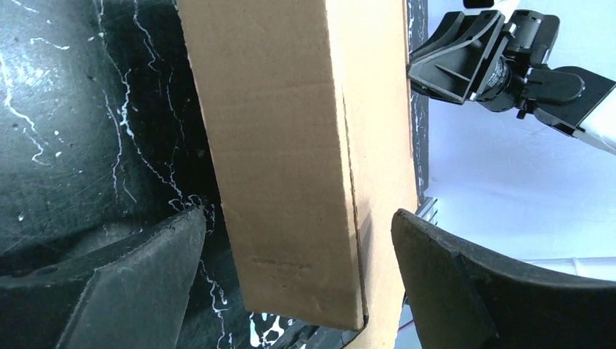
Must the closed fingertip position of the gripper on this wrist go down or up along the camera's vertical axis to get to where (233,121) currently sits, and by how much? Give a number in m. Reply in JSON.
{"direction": "up", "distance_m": 0.040}

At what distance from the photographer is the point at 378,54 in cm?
18.5

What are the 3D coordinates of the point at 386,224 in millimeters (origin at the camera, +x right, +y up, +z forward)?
(51, -28, 189)

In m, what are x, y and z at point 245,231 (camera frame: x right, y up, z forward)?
(-0.025, -0.024, 0.138)

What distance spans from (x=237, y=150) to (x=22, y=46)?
9.6cm

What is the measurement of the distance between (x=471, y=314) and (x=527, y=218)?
67.0 centimetres

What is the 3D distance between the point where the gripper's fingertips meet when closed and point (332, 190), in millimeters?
34

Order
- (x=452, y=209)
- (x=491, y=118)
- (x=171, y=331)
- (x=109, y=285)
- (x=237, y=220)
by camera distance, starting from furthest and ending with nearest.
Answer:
(x=452, y=209)
(x=491, y=118)
(x=237, y=220)
(x=171, y=331)
(x=109, y=285)

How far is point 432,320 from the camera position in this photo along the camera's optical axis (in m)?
0.104

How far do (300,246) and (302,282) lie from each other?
0.057ft

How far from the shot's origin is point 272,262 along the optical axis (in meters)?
0.139

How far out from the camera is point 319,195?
12.4 centimetres

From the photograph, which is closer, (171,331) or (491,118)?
(171,331)

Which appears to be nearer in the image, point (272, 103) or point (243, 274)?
point (272, 103)

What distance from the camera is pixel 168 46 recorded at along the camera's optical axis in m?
0.175

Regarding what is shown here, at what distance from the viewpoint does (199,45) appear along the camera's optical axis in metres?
0.119

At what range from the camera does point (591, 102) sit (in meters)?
0.340

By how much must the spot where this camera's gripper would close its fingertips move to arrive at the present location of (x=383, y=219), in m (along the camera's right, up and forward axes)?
(0.049, -0.007, 0.032)

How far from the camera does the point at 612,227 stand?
1.789 feet

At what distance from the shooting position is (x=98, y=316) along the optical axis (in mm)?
72

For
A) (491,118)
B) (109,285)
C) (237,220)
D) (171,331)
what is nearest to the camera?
(109,285)

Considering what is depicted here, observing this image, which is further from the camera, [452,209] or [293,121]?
[452,209]

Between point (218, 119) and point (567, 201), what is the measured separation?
68.8cm

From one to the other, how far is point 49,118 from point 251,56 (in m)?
0.094

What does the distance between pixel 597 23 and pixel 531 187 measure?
0.284 metres

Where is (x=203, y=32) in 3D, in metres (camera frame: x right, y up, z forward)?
(-0.037, 0.054, 0.117)

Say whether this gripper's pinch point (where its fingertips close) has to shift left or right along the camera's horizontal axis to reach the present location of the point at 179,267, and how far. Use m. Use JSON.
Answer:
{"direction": "left", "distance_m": 0.045}
